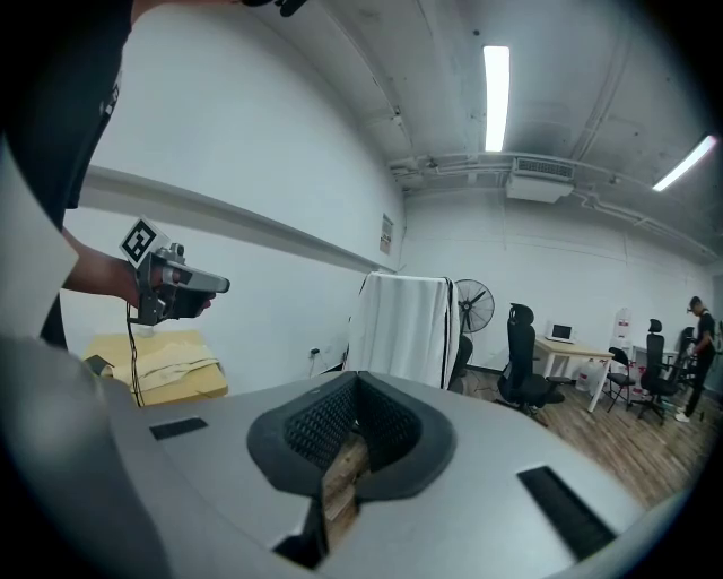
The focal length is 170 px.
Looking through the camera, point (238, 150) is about 74.5 centimetres away.
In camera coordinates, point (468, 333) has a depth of 231.0 centimetres.
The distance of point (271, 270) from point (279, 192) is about 58.0 centimetres.
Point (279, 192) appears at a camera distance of 105.0 centimetres.
